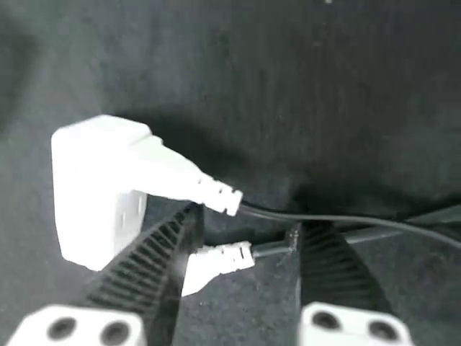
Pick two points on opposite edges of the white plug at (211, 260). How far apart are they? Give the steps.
Physical size ≈ 1.2 cm
Edges: (205, 246), (218, 274)
Apparent size = √((218 - 205)² + (274 - 246)²) = 31 px
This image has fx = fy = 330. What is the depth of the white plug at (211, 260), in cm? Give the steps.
Distance = focal length · physical size / apparent size = 330 · 1.2 / 31 = 12.8 cm
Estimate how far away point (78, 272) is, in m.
0.15
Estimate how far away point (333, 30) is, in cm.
9.4
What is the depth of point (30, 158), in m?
0.13
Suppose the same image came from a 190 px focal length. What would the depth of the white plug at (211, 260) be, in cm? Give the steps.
Distance = focal length · physical size / apparent size = 190 · 1.2 / 31 = 7.4 cm
